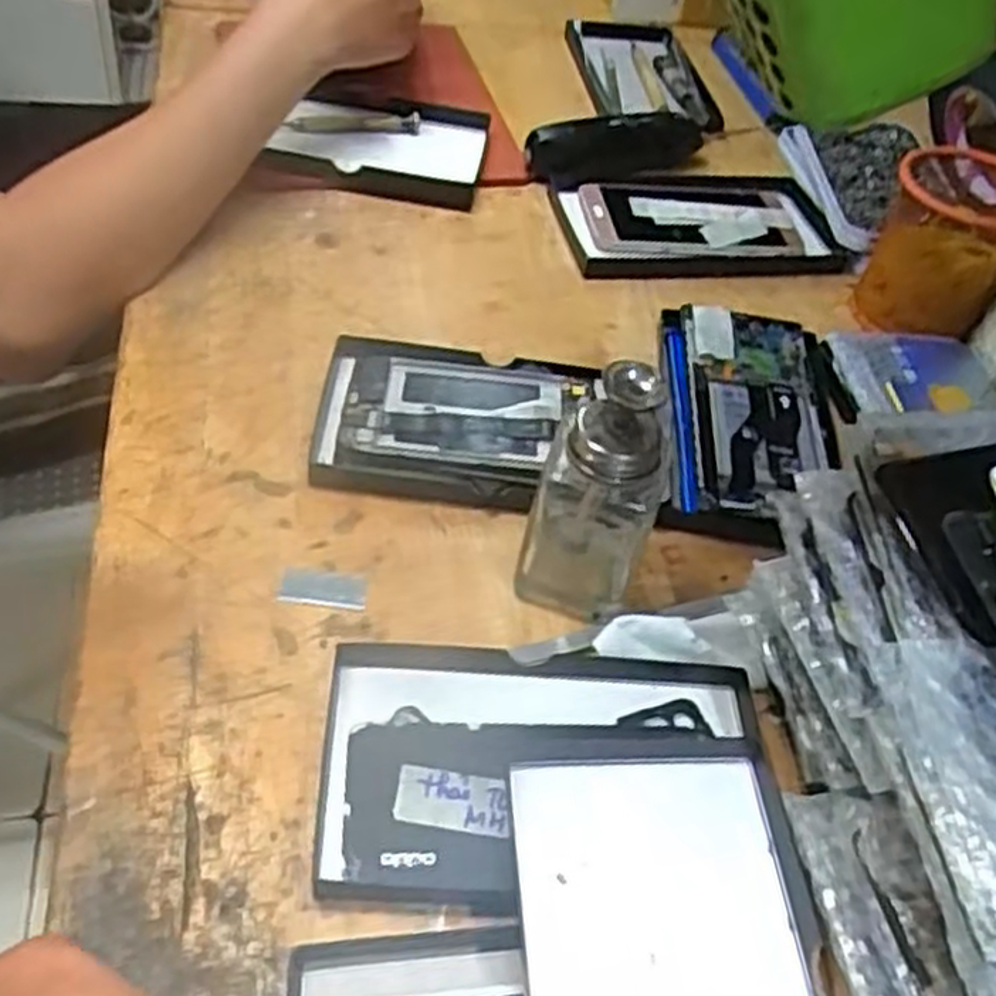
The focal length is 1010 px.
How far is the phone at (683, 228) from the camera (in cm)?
71.1
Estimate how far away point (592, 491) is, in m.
0.42
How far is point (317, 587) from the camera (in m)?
0.47
